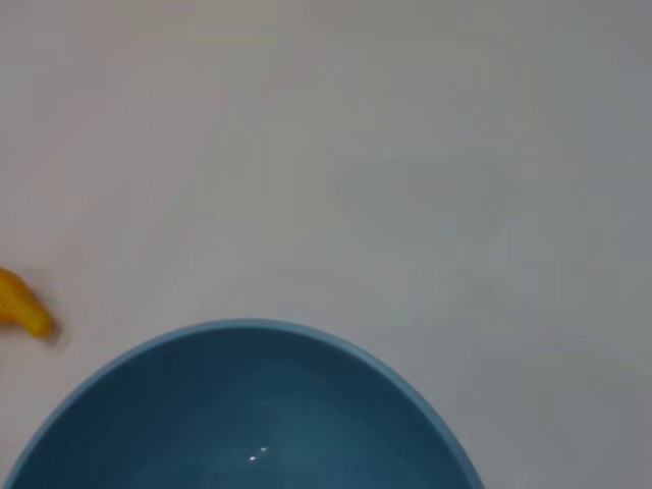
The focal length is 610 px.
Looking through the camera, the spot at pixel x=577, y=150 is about 35.5 cm away.
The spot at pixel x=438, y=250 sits 34.3 cm from the camera.
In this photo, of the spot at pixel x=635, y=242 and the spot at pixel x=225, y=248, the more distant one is the spot at pixel x=225, y=248.
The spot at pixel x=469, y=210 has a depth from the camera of 35.2 cm.
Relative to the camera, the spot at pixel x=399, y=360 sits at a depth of 31.7 cm.
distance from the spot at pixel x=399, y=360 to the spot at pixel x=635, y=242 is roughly 13.4 cm
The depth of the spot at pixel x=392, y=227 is 35.6 cm.
